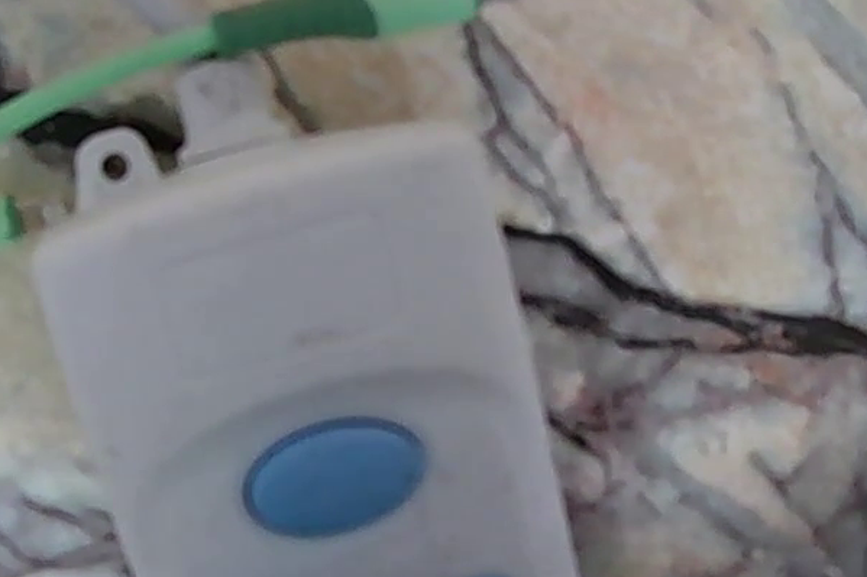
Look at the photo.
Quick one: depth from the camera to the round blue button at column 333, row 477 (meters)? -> It's 0.105 m away.
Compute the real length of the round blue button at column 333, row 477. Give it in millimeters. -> Probably 21 mm.
